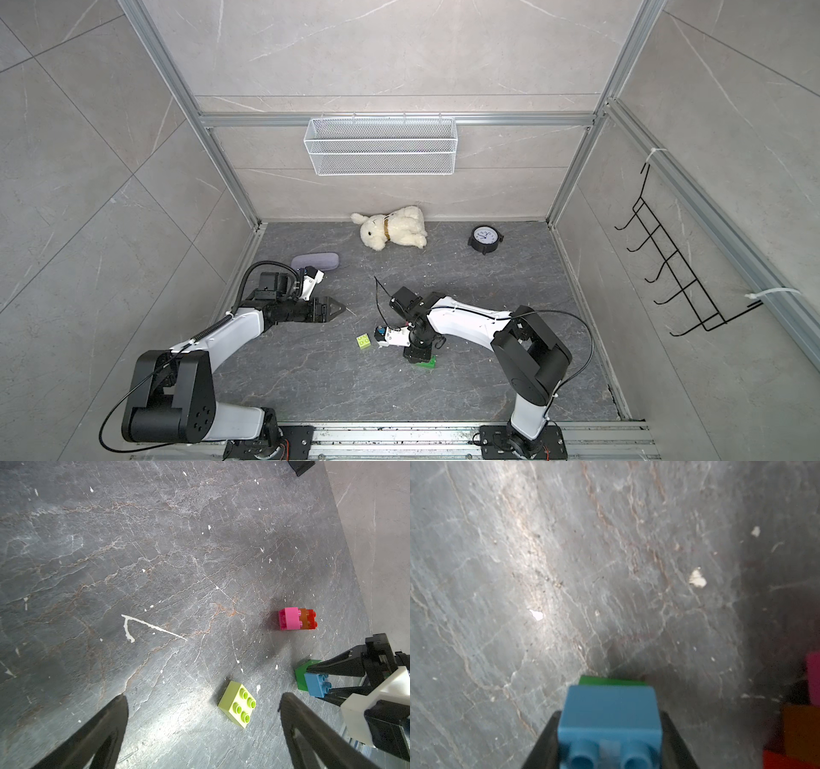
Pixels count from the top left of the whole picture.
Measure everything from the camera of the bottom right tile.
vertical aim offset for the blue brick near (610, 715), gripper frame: Up: 0.017 metres
